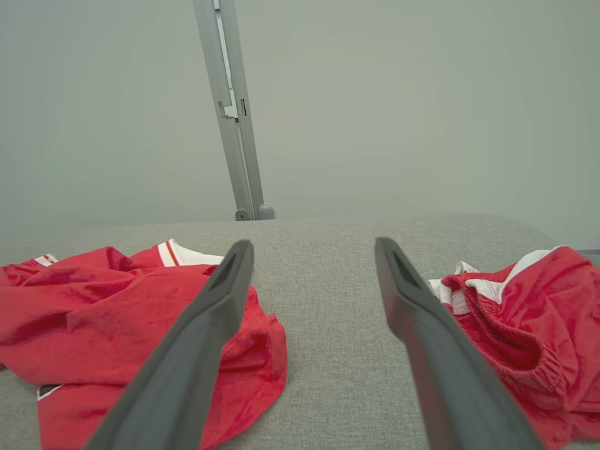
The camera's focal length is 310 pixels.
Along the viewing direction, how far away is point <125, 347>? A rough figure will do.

About 0.23 meters.

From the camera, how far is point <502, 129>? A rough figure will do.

Looks like 0.67 meters.

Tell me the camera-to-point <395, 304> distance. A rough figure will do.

Roughly 0.08 meters from the viewpoint.

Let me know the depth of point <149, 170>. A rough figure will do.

Maybe 0.77 meters.

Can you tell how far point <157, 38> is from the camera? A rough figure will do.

0.62 meters, roughly.

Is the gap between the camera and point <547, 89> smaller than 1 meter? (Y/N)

Y

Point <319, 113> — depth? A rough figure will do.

Close to 0.68 meters.

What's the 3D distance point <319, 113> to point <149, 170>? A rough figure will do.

I'd say 0.44 meters.

